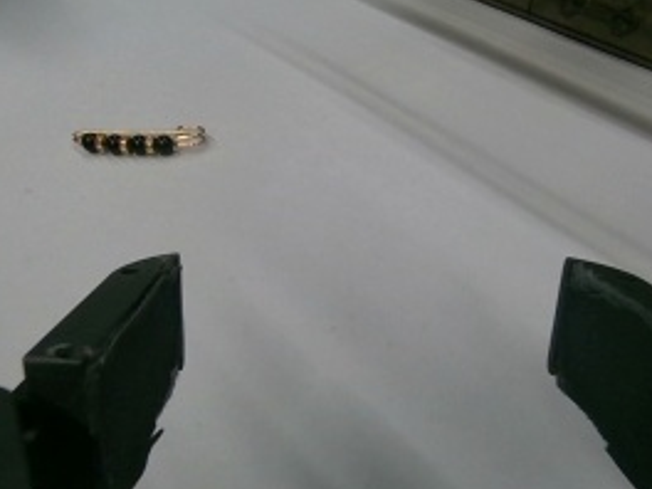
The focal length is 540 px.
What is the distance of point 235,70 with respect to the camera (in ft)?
0.814

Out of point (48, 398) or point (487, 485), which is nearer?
point (48, 398)

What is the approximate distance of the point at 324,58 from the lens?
253mm

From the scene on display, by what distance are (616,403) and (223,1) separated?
0.282m

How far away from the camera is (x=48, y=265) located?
0.581 feet

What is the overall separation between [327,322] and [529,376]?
0.192 feet

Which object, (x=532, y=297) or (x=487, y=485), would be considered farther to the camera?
(x=532, y=297)

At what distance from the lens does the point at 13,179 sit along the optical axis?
0.205m

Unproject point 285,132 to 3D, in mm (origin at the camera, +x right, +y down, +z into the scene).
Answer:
(-17, -46, 219)

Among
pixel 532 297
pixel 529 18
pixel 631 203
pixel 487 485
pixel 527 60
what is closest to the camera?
pixel 487 485

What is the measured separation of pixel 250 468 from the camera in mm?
134

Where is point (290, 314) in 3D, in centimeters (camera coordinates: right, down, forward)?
(-1.1, 2.1, 16.3)

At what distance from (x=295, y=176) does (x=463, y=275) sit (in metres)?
0.072

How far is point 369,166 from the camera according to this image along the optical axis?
0.671 feet

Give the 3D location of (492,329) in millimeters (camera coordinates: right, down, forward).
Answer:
(49, 25, 158)

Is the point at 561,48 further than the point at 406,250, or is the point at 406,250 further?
the point at 561,48

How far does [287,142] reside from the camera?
0.215 meters

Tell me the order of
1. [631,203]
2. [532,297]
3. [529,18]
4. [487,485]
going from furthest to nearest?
[529,18], [631,203], [532,297], [487,485]

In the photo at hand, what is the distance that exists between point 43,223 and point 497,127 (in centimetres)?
17.7

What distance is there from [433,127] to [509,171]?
37 mm

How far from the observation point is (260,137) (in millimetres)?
217

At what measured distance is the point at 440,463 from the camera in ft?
0.441

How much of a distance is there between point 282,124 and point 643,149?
0.463 ft
